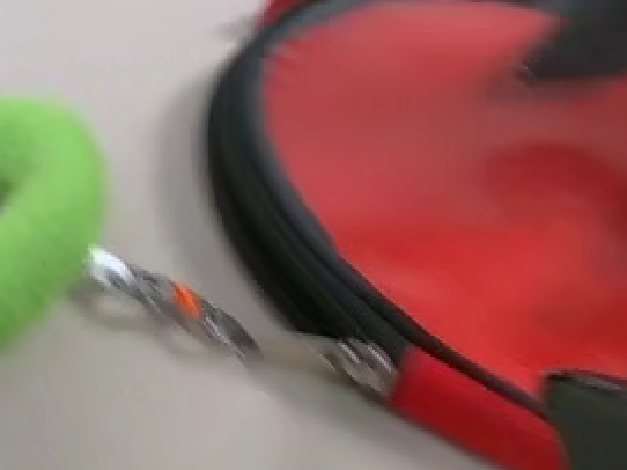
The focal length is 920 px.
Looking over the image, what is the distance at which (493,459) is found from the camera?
18.1 cm

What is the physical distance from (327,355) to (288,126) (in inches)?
2.38

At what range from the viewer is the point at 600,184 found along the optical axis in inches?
9.13

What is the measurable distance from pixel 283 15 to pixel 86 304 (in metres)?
0.11

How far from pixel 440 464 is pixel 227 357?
0.157ft

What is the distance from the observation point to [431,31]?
26.2 centimetres

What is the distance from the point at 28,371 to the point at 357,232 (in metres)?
0.07

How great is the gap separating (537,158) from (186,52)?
0.331 ft

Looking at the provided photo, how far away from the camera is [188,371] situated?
18.5cm

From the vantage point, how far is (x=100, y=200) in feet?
0.63

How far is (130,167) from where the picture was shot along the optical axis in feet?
0.74

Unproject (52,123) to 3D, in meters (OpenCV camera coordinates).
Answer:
(-0.058, -0.025, 0.199)

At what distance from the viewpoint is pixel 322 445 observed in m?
0.18

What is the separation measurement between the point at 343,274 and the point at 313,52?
0.262 ft

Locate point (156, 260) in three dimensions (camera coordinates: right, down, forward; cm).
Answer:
(-3.6, 0.6, 20.5)

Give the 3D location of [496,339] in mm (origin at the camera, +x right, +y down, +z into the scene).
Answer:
(36, 21, 188)

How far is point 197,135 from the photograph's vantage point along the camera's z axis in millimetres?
239

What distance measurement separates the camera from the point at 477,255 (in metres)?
0.20
